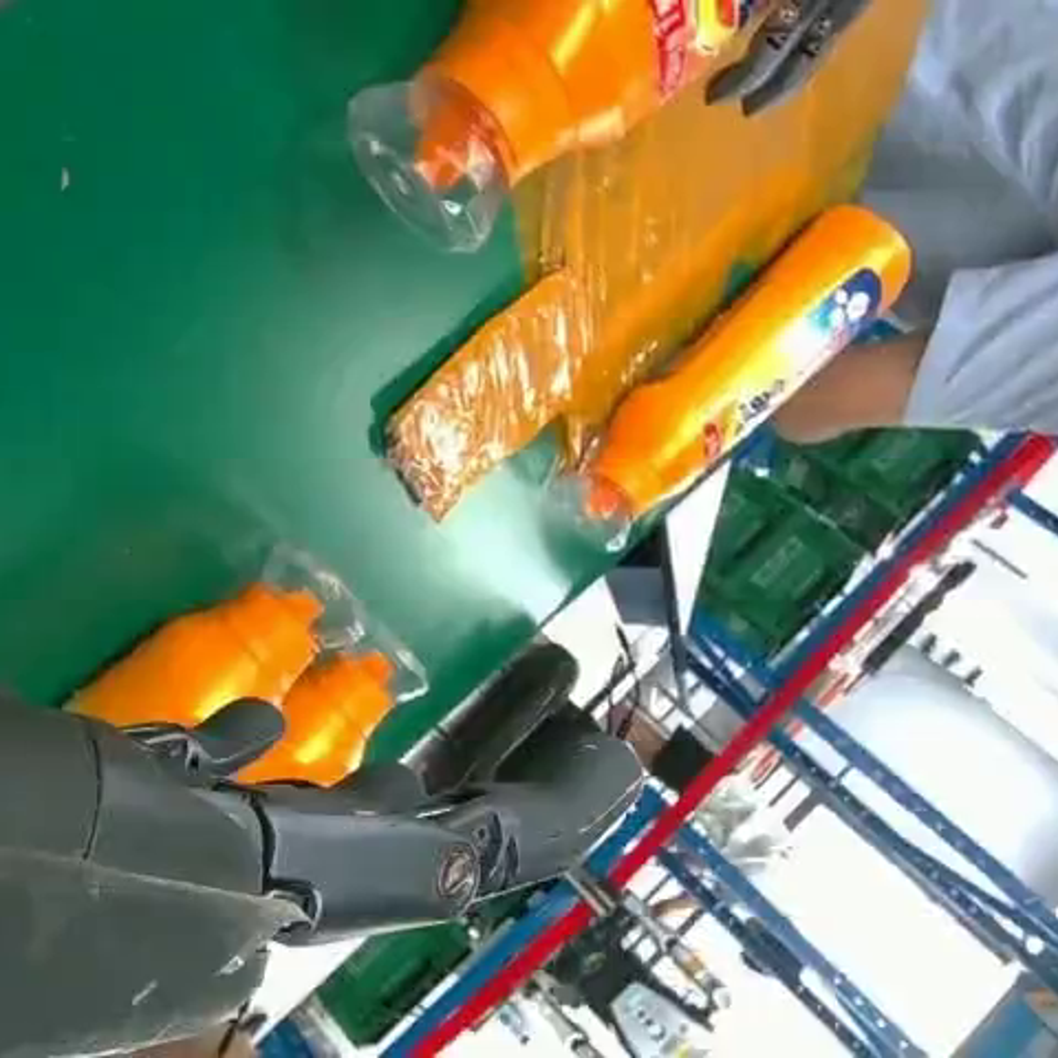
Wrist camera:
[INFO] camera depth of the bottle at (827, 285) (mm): 600
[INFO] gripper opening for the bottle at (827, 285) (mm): 65
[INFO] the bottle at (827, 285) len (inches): 10
